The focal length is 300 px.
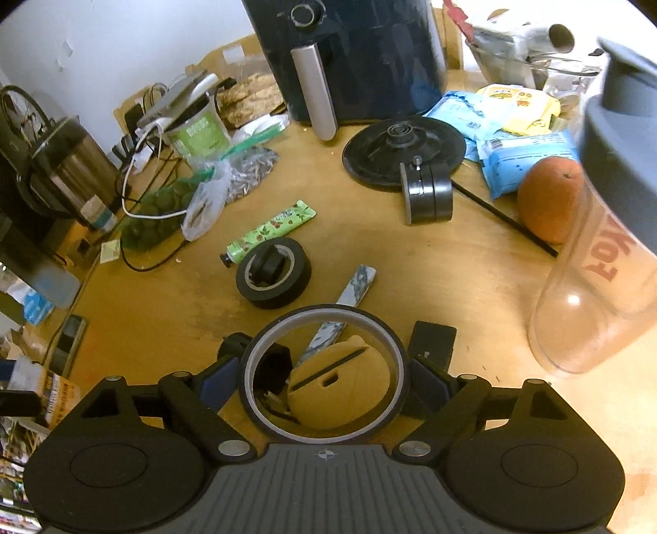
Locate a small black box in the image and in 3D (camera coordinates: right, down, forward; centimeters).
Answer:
[433, 339], at (7.7, 3.7, 20.6)

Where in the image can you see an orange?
(548, 197)

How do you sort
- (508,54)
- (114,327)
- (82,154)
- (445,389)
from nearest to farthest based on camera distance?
(445,389)
(508,54)
(114,327)
(82,154)

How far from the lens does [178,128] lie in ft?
1.347

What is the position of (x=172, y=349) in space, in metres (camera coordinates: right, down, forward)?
(-0.161, 0.066, 0.296)

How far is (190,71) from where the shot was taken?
73.6 cm

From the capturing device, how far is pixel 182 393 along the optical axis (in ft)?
0.252

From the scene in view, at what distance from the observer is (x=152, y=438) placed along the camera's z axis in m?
0.054

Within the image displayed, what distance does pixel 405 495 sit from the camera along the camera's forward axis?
44mm

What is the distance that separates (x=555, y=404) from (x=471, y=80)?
22.83 inches

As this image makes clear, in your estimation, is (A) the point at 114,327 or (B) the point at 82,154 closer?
(A) the point at 114,327

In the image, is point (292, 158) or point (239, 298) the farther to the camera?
point (292, 158)

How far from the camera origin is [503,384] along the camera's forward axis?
0.184m

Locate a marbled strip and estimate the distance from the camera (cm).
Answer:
(353, 292), 25.4 cm

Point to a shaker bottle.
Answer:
(608, 263)

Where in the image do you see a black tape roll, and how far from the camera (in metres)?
[273, 273], 0.278 metres

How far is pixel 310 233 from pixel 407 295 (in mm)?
125

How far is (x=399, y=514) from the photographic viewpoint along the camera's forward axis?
1.54 inches

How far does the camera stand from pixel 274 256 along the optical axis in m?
0.285

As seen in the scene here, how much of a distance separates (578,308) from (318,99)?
0.343 meters

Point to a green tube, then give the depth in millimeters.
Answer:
[271,232], 314 millimeters

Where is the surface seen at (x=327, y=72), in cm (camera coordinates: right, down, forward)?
(0.5, -28.5, 34.0)

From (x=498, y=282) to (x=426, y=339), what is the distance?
0.083m
